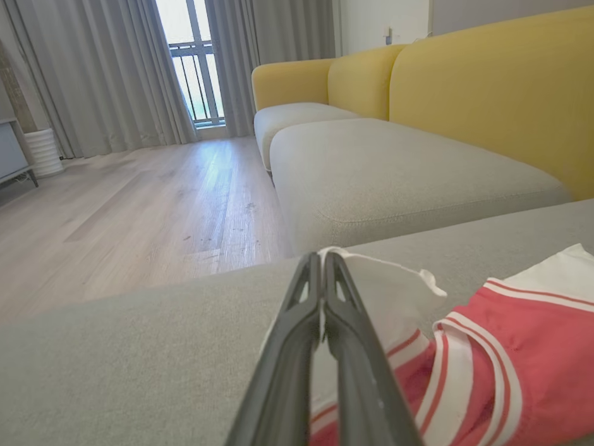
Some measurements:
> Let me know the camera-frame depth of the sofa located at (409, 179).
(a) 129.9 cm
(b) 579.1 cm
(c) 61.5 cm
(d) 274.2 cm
(c) 61.5 cm
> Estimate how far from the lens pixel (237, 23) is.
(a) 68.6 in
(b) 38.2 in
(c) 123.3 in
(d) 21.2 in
(c) 123.3 in
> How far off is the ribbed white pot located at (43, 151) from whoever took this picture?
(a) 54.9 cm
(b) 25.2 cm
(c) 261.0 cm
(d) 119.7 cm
(c) 261.0 cm
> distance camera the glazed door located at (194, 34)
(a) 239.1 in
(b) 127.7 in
(b) 127.7 in
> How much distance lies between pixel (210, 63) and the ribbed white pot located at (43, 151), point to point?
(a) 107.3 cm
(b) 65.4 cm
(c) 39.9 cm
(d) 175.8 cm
(d) 175.8 cm
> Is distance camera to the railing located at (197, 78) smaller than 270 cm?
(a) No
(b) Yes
(a) No
